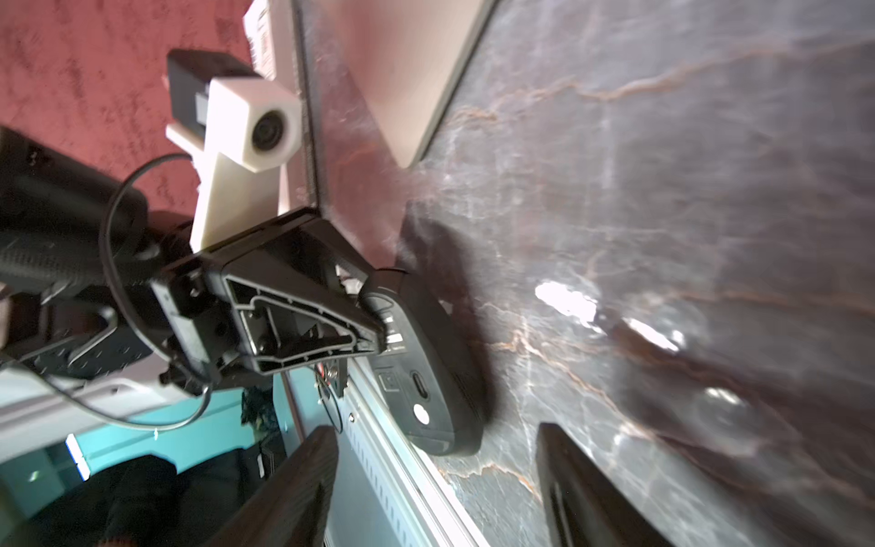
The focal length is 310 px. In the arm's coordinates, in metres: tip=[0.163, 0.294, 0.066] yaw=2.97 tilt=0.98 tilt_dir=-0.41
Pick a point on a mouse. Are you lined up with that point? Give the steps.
Mouse: pixel (426, 369)
Where the gripper would land if it went straight down: (547, 378)
Error right in the image ≈ -0.040 m
Error up in the image ≈ -0.005 m (measured parallel to the ground, though from here the point appears above the landing spot)
Image right, in the arm's axes = (cos(yaw), sin(yaw)) = (cos(2.97), sin(2.97)) = (-0.985, 0.171)
Image up, in the arm's axes = (-sin(yaw), cos(yaw)) = (-0.171, -0.985)
Move = error right * image right + error up * image up = -0.040 * (-0.985, 0.171) + (-0.005) * (-0.171, -0.985) = (0.040, -0.002) m
New position = tip + move = (0.163, 0.294) + (0.040, -0.002) = (0.203, 0.292) m
Distance to move = sqrt(0.040^2 + (-0.002)^2) = 0.040 m
Lined up (within 0.02 m)? 0.040 >= 0.02, so no
